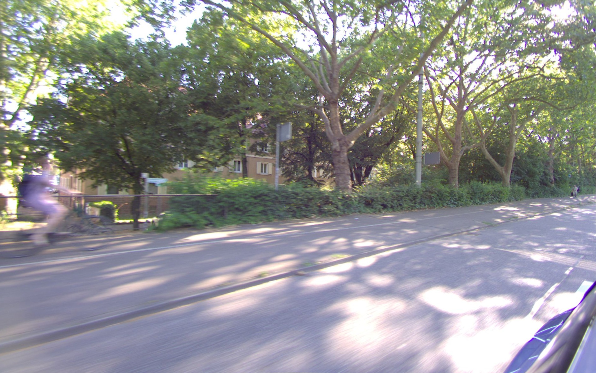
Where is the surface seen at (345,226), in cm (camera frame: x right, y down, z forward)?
(173, 139, 1026)

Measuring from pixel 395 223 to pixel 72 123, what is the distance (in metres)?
17.6

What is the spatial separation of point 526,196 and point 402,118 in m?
15.1

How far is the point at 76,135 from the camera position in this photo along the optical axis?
1527 centimetres

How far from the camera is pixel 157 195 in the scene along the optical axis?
8743 millimetres

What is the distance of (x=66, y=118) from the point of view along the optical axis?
17167 millimetres

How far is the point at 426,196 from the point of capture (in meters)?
18.2

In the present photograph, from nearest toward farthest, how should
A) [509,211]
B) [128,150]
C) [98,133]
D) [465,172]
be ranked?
1. [98,133]
2. [509,211]
3. [128,150]
4. [465,172]

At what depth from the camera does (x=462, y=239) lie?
9.09 meters

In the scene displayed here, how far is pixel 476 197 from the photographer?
22354 millimetres

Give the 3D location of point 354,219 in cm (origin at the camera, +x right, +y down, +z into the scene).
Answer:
(237, 138, 1197)

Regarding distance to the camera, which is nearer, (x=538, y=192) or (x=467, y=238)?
(x=467, y=238)

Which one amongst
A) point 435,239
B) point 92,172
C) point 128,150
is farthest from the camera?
point 128,150

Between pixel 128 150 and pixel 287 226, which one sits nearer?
pixel 287 226

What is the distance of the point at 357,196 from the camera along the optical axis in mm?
14344

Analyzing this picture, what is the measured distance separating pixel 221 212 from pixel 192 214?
964 millimetres

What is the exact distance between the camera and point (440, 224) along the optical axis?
38.1 ft

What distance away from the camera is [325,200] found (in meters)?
13.6

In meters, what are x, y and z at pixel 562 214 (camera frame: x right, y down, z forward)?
(14.46, 1.65, 16.61)

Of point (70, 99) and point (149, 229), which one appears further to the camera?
point (70, 99)

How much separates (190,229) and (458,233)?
27.8ft

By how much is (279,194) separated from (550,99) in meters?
24.9

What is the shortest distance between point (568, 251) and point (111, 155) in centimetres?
2172
